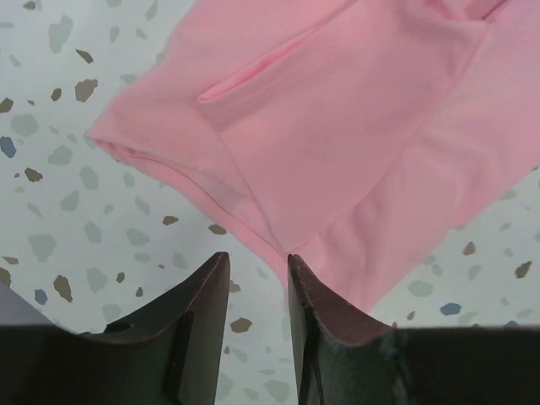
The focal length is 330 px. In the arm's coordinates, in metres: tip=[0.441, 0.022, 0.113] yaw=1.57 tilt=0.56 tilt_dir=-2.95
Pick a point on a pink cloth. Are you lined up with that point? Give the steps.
Pink cloth: at (340, 131)
Spot straight below the gripper: (278, 199)
Gap right in the picture ≈ 0.042 m
Gap up in the picture ≈ 0.050 m
Picture right, in the arm's axes = (cos(yaw), sin(yaw)) = (cos(1.57), sin(1.57)) = (0.001, 1.000)
Picture up, in the arm's axes = (-sin(yaw), cos(yaw)) = (-1.000, 0.001)
Move = gap right × picture right + gap up × picture up = 0.042 × (0.001, 1.000) + 0.050 × (-1.000, 0.001) = (-0.050, 0.042) m
New position = tip + move = (0.441, 0.022) + (-0.050, 0.042) = (0.391, 0.064) m
Length of the move = √((-0.050)² + 0.042²) = 0.065 m
Lined up (within 0.02 m)? 0.065 ≥ 0.02, so no
